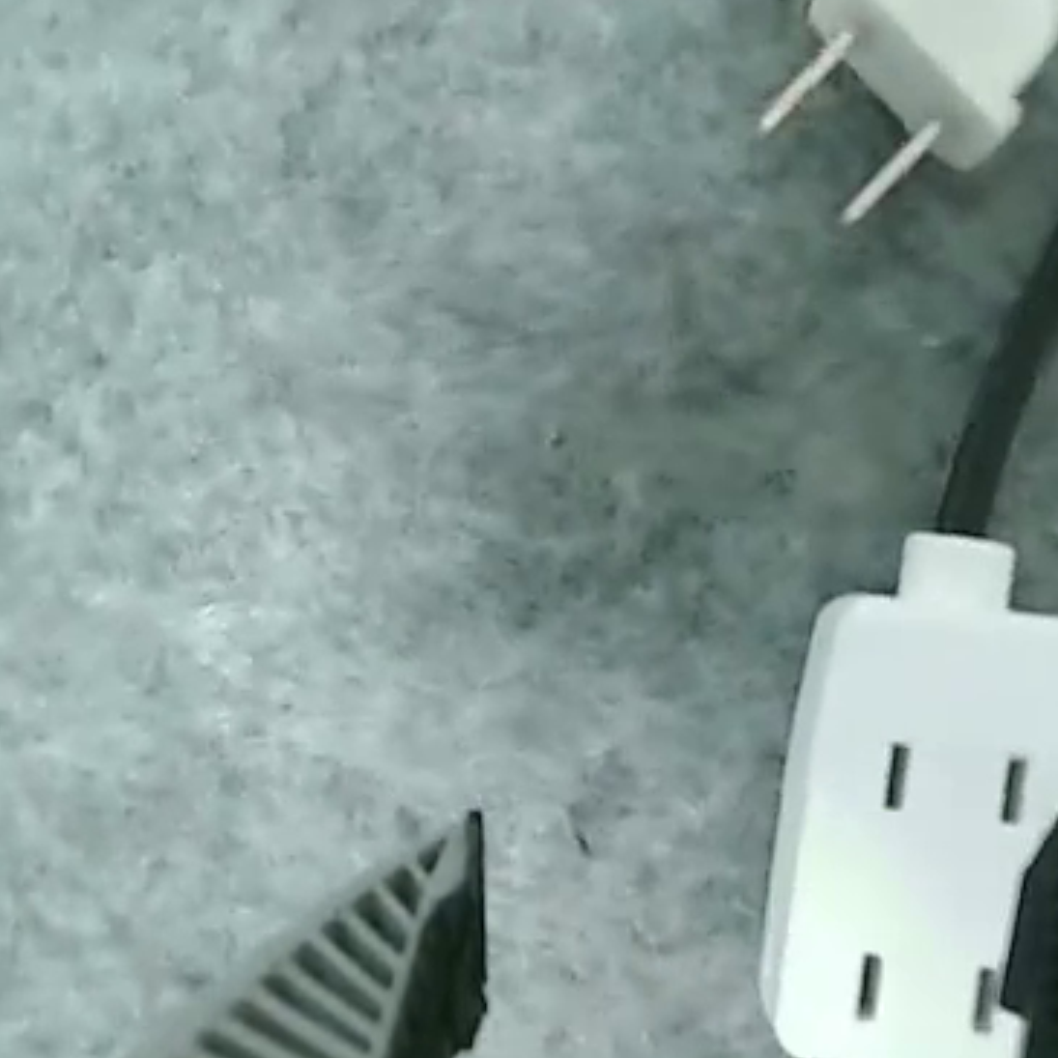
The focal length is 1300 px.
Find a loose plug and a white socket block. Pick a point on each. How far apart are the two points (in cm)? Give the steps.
Loose plug: at (931, 47), depth ≈ 13.0 cm
White socket block: at (931, 833), depth ≈ 13.2 cm
Offset across the image ≈ 7.8 cm
Depth offset = 13.2 - 13.0 = 0.2 cm
Distance = sqrt(offset across the image^2 + depth offset^2) = sqrt(7.8^2 + 0.2^2) = 7.8 cm
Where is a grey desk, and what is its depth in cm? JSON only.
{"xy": [137, 395], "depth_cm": 15.0}
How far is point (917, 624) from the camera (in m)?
0.133
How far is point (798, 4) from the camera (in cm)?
14.1
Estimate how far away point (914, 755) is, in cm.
13.2
